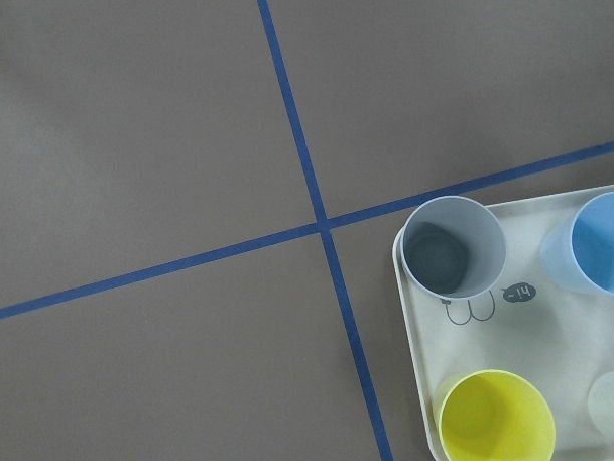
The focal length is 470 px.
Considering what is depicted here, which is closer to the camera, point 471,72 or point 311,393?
point 311,393

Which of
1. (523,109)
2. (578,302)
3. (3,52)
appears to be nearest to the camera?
(578,302)

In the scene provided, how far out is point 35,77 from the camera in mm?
501

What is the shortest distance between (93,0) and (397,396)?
0.518 meters

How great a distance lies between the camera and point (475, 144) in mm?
446

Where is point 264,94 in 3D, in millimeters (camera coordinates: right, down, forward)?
(-43, -138, 474)

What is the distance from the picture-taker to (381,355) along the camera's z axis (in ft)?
1.357

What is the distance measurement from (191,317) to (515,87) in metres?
0.380

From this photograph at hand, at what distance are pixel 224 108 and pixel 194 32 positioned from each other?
0.095 meters

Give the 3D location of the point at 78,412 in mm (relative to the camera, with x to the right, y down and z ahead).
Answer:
(-209, 166, 427)

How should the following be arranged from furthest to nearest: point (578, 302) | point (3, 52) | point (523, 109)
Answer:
point (3, 52) > point (523, 109) > point (578, 302)

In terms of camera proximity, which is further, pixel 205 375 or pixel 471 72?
pixel 471 72

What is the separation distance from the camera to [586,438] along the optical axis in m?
0.384

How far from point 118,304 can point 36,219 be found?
125 millimetres

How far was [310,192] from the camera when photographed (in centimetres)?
44.9

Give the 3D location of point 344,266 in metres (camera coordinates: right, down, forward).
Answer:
(0.034, 0.033, 0.432)

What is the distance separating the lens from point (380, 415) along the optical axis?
40.4cm

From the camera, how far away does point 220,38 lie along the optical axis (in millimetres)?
491

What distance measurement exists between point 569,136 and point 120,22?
0.473 meters

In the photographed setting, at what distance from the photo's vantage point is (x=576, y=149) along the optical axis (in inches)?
17.19

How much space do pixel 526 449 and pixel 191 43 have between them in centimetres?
47.5

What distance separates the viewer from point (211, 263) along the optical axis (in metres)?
0.444

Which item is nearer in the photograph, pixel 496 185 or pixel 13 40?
pixel 496 185
